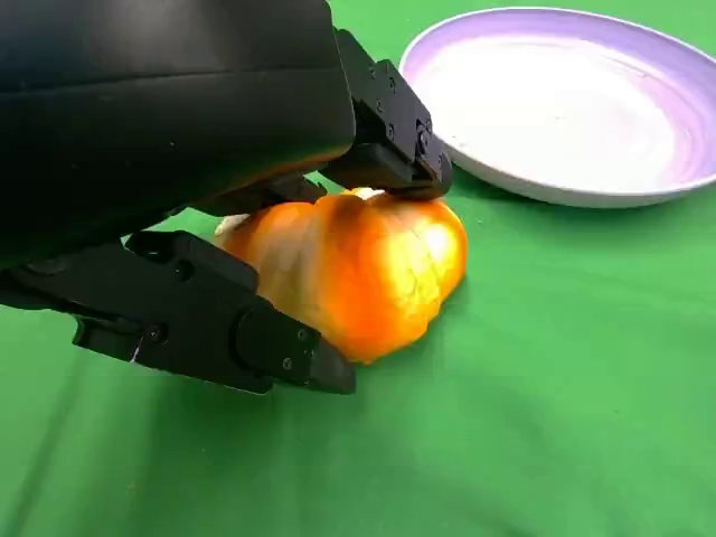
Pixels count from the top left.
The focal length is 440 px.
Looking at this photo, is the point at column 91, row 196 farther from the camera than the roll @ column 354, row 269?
Nope
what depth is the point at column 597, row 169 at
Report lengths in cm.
22.7 cm
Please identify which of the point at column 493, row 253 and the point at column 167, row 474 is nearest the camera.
The point at column 167, row 474
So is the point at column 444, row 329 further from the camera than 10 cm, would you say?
Yep
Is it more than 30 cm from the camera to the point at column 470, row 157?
Nope
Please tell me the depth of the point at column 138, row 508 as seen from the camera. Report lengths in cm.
13.8 cm
